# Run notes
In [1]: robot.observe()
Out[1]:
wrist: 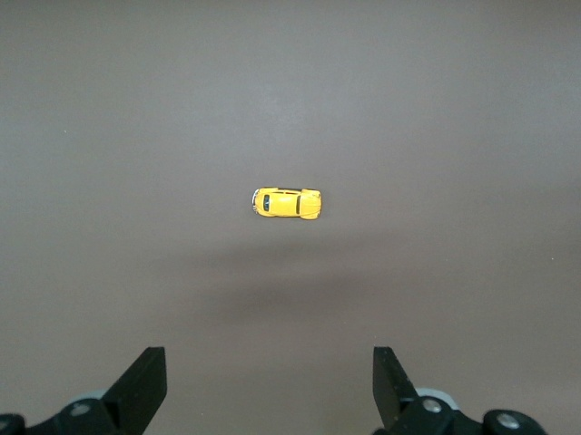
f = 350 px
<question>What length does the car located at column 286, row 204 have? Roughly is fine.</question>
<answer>4 inches</answer>
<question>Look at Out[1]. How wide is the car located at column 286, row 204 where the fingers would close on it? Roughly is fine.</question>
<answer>2 inches</answer>
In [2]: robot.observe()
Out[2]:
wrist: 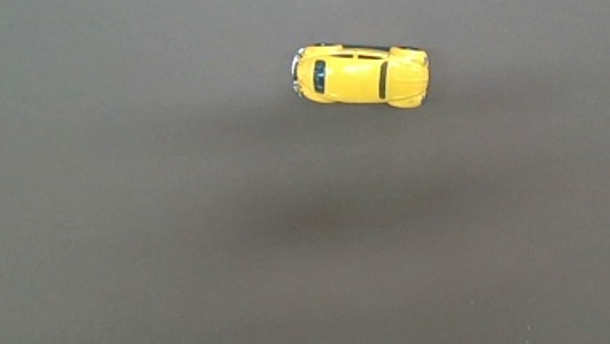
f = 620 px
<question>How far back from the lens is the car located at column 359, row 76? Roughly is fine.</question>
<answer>19 inches</answer>
